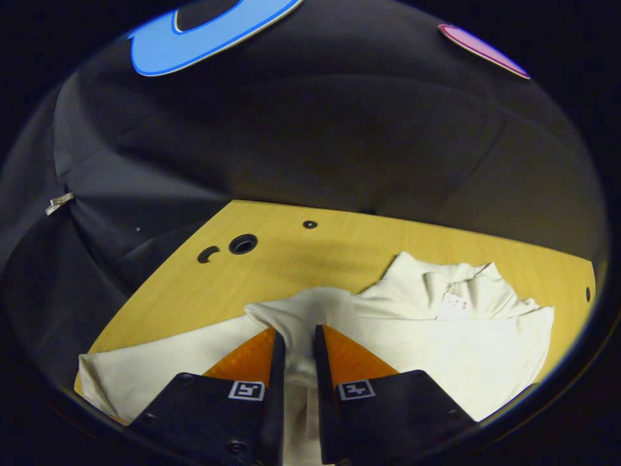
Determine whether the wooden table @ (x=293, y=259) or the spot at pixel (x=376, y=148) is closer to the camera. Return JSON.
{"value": "spot at pixel (x=376, y=148)"}
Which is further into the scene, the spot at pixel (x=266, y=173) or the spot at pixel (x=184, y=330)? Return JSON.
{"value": "spot at pixel (x=266, y=173)"}
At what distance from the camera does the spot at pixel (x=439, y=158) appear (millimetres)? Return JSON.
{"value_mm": 212}
